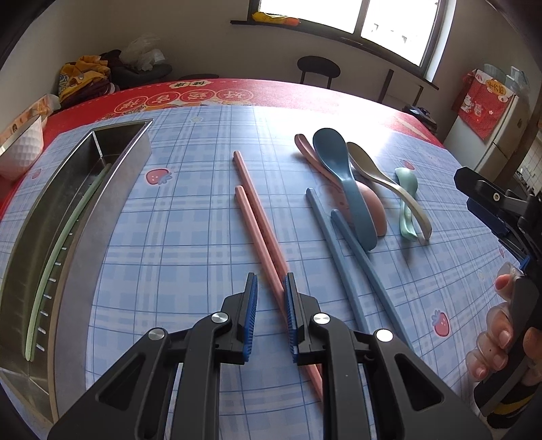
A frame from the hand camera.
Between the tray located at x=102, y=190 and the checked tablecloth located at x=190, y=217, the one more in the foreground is the tray.
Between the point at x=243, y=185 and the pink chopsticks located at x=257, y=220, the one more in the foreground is the pink chopsticks located at x=257, y=220.
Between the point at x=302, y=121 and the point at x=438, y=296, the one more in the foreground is the point at x=438, y=296.
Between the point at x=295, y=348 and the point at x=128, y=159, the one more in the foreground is the point at x=295, y=348.
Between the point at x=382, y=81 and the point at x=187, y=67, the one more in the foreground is the point at x=187, y=67.
